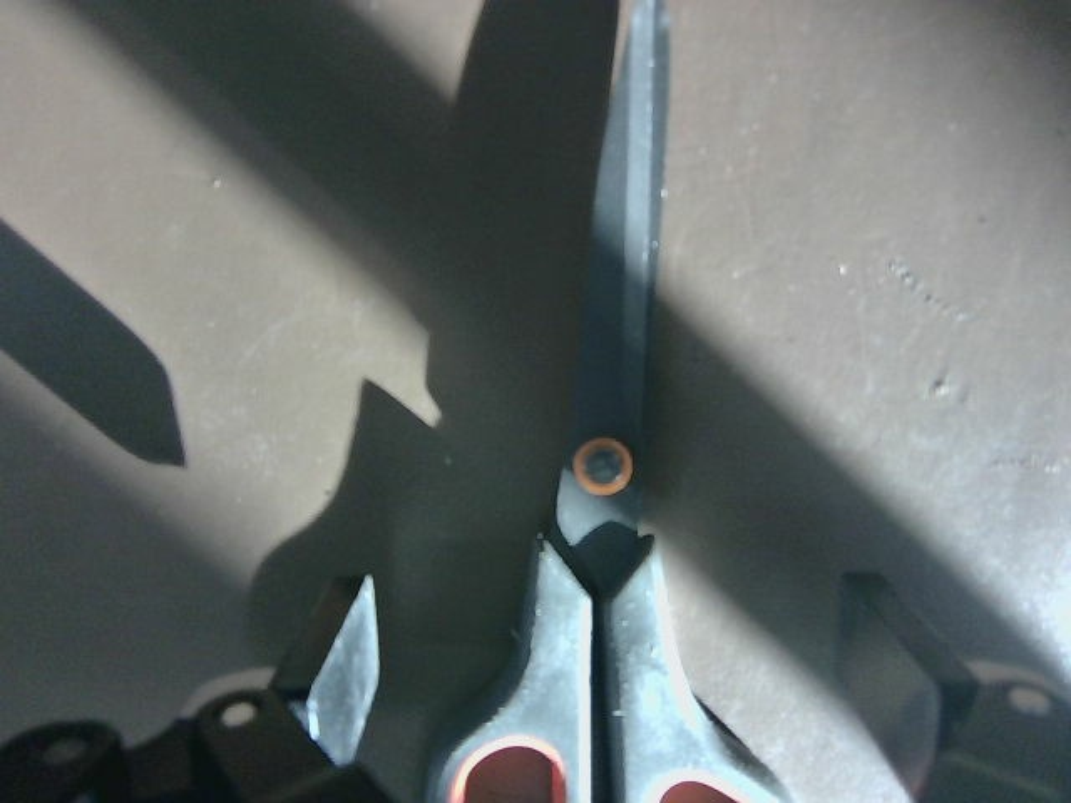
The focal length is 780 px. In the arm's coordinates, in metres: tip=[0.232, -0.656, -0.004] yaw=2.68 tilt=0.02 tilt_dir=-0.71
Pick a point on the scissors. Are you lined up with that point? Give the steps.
Scissors: pixel (593, 718)
Where the gripper would land: (605, 588)
Error right in the picture ≈ -0.003 m
Error up in the picture ≈ -0.019 m
Picture right, in the arm's axes = (cos(yaw), sin(yaw)) = (cos(2.68), sin(2.68)) = (-0.895, 0.445)
Picture up, in the arm's axes = (-sin(yaw), cos(yaw)) = (-0.445, -0.895)
Move = error right × picture right + error up × picture up = -0.003 × (-0.895, 0.445) + (-0.019) × (-0.445, -0.895) = (0.011, 0.016) m
Target = tip + move = (0.232, -0.656) + (0.011, 0.016) = (0.243, -0.640) m
Distance to move = √(0.011² + 0.016²) = 0.019 m
Lined up (within 0.02 m)? 0.019 < 0.02, so yes
